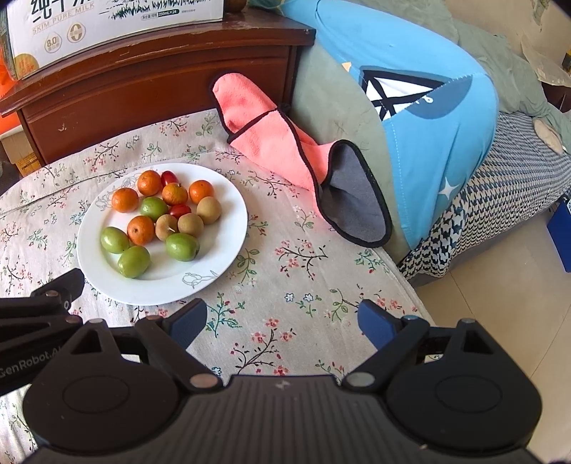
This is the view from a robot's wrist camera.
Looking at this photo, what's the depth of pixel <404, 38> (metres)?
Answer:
0.187 metres.
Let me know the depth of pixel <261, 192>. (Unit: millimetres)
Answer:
337 millimetres.
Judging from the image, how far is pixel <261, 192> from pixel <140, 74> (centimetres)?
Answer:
24.6 centimetres.
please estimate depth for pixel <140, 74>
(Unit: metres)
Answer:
0.275 metres.
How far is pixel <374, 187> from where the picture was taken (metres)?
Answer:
0.295 metres.
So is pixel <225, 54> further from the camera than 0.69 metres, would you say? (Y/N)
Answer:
N.
